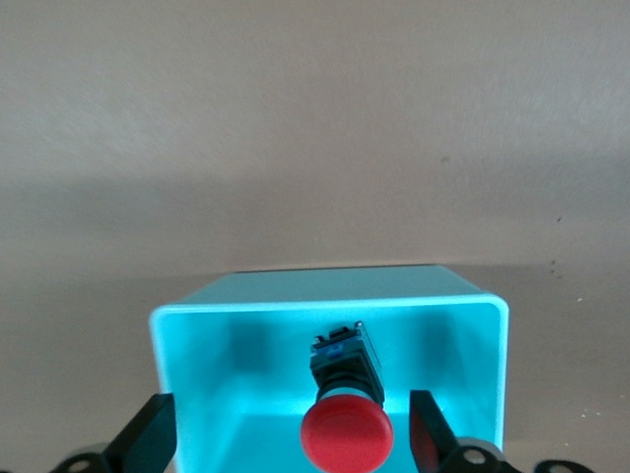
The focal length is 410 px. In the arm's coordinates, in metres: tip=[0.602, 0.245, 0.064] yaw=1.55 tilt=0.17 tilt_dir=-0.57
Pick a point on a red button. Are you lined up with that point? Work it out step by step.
Red button: pixel (344, 433)
Going straight down, the gripper lands at: (313, 325)
Offset right in the image ≈ 0.020 m
Offset up in the image ≈ -0.013 m
Image right, in the arm's axes = (cos(yaw), sin(yaw)) = (cos(1.55), sin(1.55)) = (0.021, 1.000)
Image up, in the arm's axes = (-sin(yaw), cos(yaw)) = (-1.000, 0.021)
Move = offset right * image right + offset up * image up = 0.020 * (0.021, 1.000) + (-0.013) * (-1.000, 0.021) = (0.013, 0.020) m
New position = tip + move = (0.602, 0.245) + (0.013, 0.020) = (0.615, 0.265) m
Distance to move = sqrt(0.013^2 + 0.020^2) = 0.024 m
Lined up (within 0.02 m)? 0.024 >= 0.02, so no
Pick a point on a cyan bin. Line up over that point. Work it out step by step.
Cyan bin: pixel (490, 337)
Going straight down, the gripper lands at: (313, 325)
Offset right in the image ≈ 0.080 m
Offset up in the image ≈ 0.022 m (measured parallel to the ground, though from here the point appears below the landing spot)
Image right, in the arm's axes = (cos(yaw), sin(yaw)) = (cos(1.55), sin(1.55)) = (0.021, 1.000)
Image up, in the arm's axes = (-sin(yaw), cos(yaw)) = (-1.000, 0.021)
Move = offset right * image right + offset up * image up = 0.080 * (0.021, 1.000) + 0.022 * (-1.000, 0.021) = (-0.020, 0.080) m
New position = tip + move = (0.602, 0.245) + (-0.020, 0.080) = (0.582, 0.325) m
Distance to move = sqrt((-0.020)^2 + 0.080^2) = 0.082 m
Lined up to begin with (within 0.02 m)? 0.082 >= 0.02, so no
